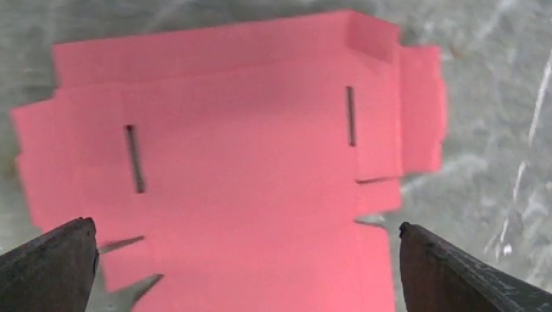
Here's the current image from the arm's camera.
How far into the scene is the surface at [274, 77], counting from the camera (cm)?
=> 27.7 cm
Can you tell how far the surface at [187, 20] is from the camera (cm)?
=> 26.3 cm
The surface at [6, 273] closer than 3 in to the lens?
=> no
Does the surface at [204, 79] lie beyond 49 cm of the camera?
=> no
